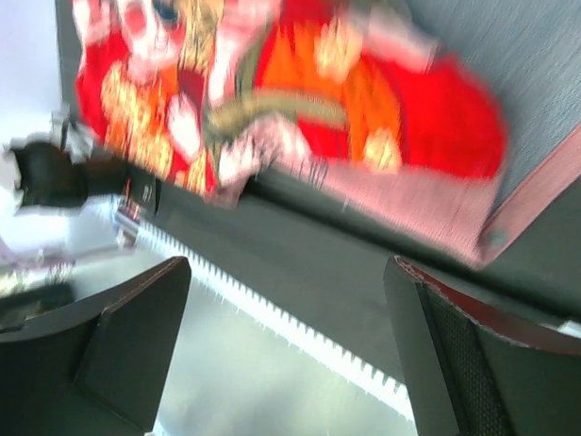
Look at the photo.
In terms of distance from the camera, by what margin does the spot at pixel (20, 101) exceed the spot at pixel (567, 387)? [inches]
25.2 in
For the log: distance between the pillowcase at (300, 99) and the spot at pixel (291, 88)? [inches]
0.4 in
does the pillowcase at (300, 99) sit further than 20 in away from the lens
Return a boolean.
False
